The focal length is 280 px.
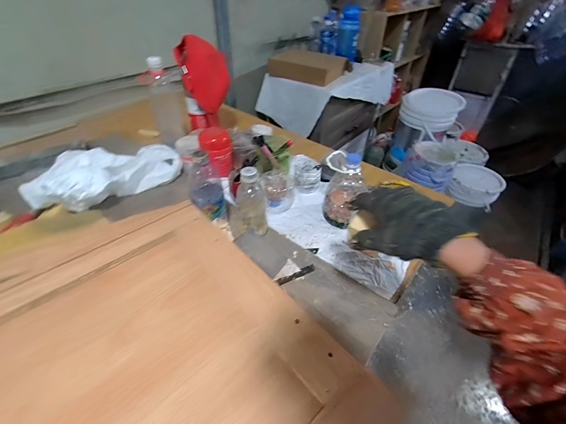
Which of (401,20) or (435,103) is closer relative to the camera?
(435,103)

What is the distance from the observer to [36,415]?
25.0 centimetres

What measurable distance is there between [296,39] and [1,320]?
1792 mm

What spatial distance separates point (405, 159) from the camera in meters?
1.63

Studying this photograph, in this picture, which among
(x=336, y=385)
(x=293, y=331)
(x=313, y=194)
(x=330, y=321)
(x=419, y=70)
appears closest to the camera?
(x=336, y=385)

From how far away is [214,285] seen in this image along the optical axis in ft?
1.13

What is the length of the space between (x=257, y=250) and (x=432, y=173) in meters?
1.23

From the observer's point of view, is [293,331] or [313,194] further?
[313,194]

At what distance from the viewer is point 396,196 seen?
13.09 inches

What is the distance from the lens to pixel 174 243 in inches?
15.35

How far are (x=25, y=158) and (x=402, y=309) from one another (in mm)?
1602

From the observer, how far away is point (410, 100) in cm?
155.1

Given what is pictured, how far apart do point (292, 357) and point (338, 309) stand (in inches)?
9.54

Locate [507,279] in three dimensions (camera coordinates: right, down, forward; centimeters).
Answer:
(21.8, 6.5, 27.6)

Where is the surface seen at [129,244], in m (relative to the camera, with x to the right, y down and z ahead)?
(-0.210, 0.045, 0.391)

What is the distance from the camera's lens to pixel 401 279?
57.5 centimetres

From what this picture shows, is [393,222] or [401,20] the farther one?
[401,20]

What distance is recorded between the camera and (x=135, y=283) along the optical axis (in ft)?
1.15

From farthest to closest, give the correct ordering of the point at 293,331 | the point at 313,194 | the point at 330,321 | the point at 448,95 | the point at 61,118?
1. the point at 448,95
2. the point at 61,118
3. the point at 313,194
4. the point at 330,321
5. the point at 293,331

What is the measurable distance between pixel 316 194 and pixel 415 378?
0.99 meters

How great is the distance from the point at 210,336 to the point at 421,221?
0.26m

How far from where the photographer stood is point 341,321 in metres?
0.49

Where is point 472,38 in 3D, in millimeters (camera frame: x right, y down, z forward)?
(1410, -1293, 2121)
